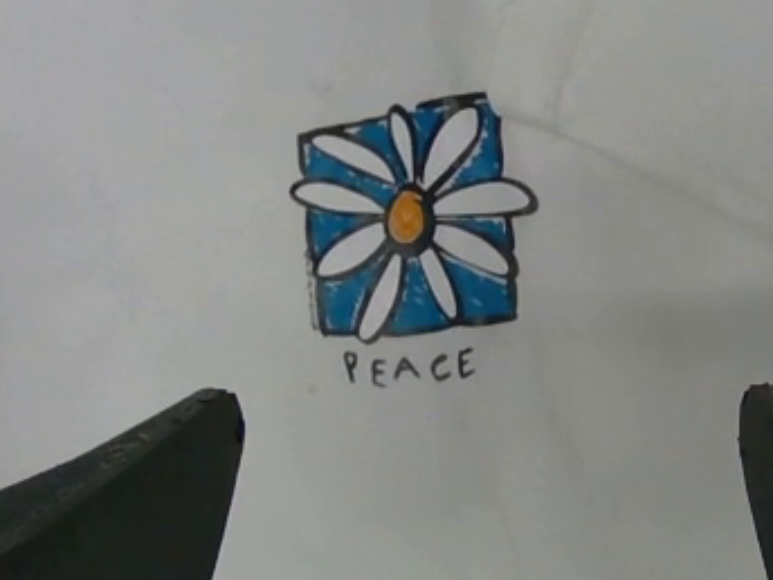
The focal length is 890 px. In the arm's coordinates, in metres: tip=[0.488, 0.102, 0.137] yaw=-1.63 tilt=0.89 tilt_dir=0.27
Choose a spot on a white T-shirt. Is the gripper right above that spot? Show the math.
White T-shirt: pixel (147, 52)
Where the gripper would land: (648, 345)
Gap right in the image: about -0.176 m
Gap up in the image: about 0.099 m
Image right, in the arm's axes = (cos(yaw), sin(yaw)) = (cos(-1.63), sin(-1.63)) = (-0.059, -0.998)
Image up, in the arm's axes = (-sin(yaw), cos(yaw)) = (0.998, -0.059)
Move = gap right * image right + gap up * image up = -0.176 * (-0.059, -0.998) + 0.099 * (0.998, -0.059) = (0.109, 0.170) m
Goal = tip + move = (0.488, 0.102) + (0.109, 0.170) = (0.597, 0.272) m
Distance to move = sqrt(0.109^2 + 0.170^2) = 0.202 m
Lined up (within 0.02 m)? 0.202 >= 0.02, so no
